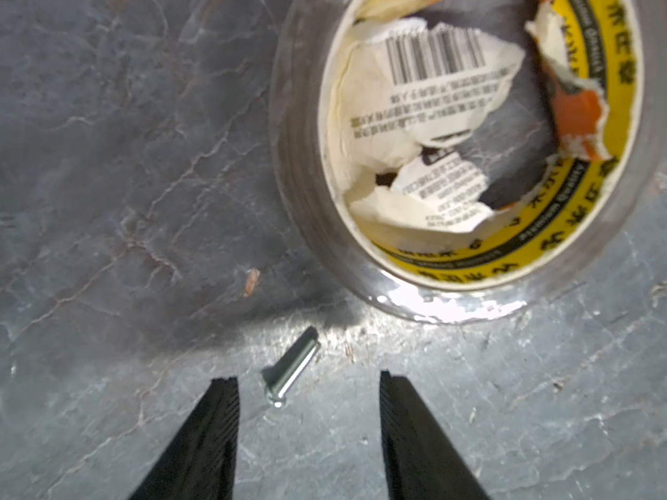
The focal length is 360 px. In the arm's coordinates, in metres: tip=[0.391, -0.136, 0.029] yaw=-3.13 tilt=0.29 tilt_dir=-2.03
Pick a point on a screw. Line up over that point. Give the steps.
Screw: at (283, 373)
Going straight down, the gripper lands at: (296, 358)
Gap right in the image ~ -0.004 m
Gap up in the image ~ -0.005 m
Image right, in the arm's axes = (cos(yaw), sin(yaw)) = (cos(-3.13), sin(-3.13)) = (-1.000, -0.012)
Image up, in the arm's axes = (-sin(yaw), cos(yaw)) = (0.012, -1.000)
Move = gap right * image right + gap up * image up = -0.004 * (-1.000, -0.012) + (-0.005) * (0.012, -1.000) = (0.004, 0.005) m
New position = tip + move = (0.391, -0.136) + (0.004, 0.005) = (0.395, -0.131) m
Length of the move = sqrt(0.004**2 + 0.005**2) = 0.006 m
Lined up already (within 0.02 m)? 0.006 < 0.02, so yes
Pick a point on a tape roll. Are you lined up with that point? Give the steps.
Tape roll: at (485, 276)
Going straight down, the gripper lands at: (296, 358)
Gap right in the image ~ 0.049 m
Gap up in the image ~ 0.030 m
Image right, in the arm's axes = (cos(yaw), sin(yaw)) = (cos(-3.13), sin(-3.13)) = (-1.000, -0.012)
Image up, in the arm's axes = (-sin(yaw), cos(yaw)) = (0.012, -1.000)
Move = gap right * image right + gap up * image up = 0.049 * (-1.000, -0.012) + 0.030 * (0.012, -1.000) = (-0.049, -0.031) m
New position = tip + move = (0.391, -0.136) + (-0.049, -0.031) = (0.342, -0.167) m
Length of the move = sqrt((-0.049)**2 + (-0.031)**2) = 0.058 m
Lined up (within 0.02 m)? 0.058 >= 0.02, so no
